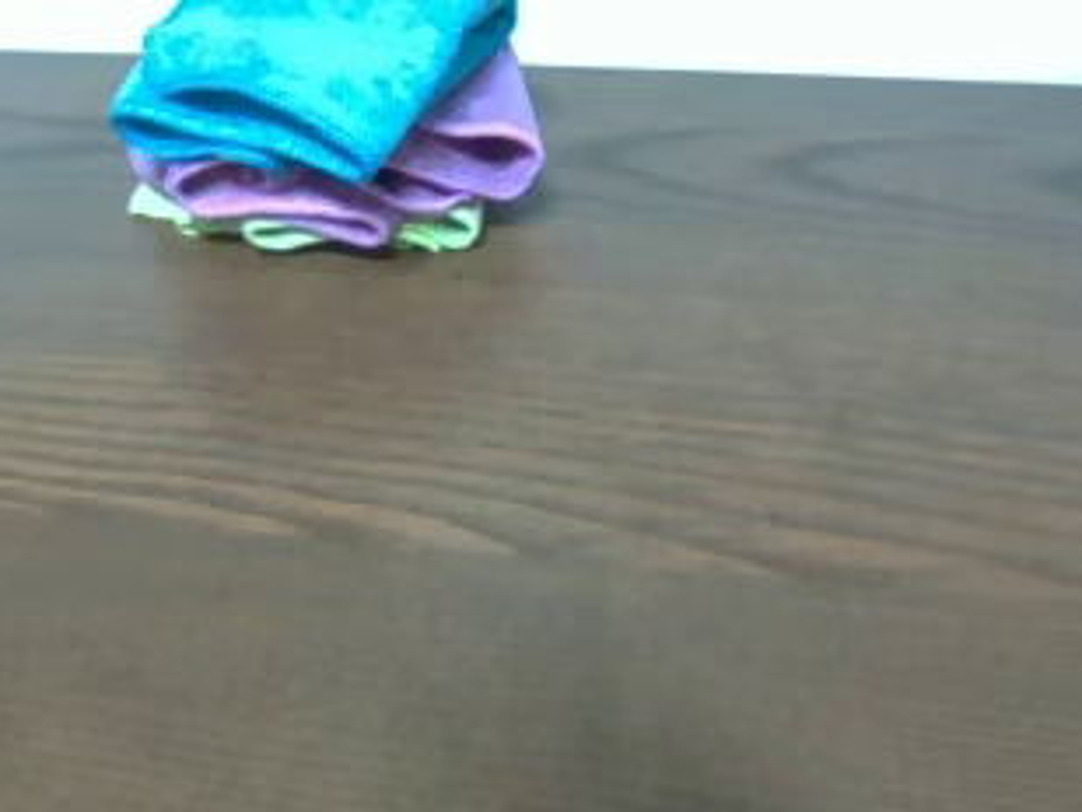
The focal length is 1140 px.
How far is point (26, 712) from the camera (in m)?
0.287
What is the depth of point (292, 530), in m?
0.332
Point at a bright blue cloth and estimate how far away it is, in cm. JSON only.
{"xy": [313, 43], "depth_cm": 38.9}
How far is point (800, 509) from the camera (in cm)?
33.1
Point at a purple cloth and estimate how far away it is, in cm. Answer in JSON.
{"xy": [470, 155], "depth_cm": 42.6}
